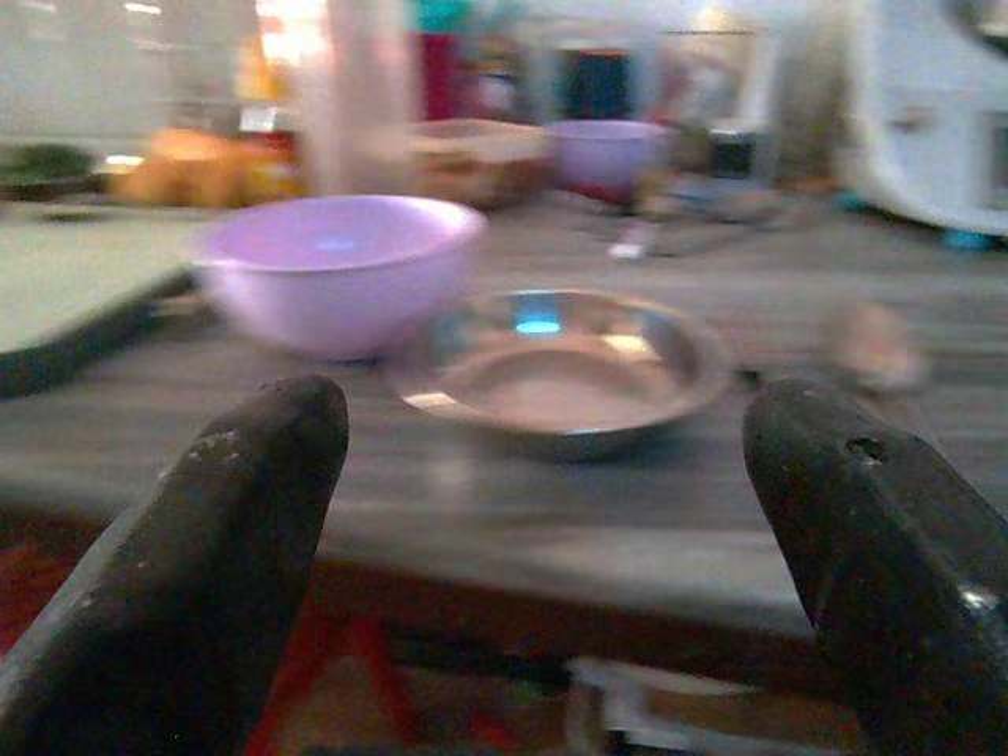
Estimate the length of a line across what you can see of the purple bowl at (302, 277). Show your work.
Physical size ≈ 13.2 cm
Edges: (200, 277), (462, 277)
Apparent size = 462 − 200 = 262 px
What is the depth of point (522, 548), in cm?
22.4
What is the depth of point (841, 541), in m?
0.072
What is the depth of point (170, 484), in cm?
6.5
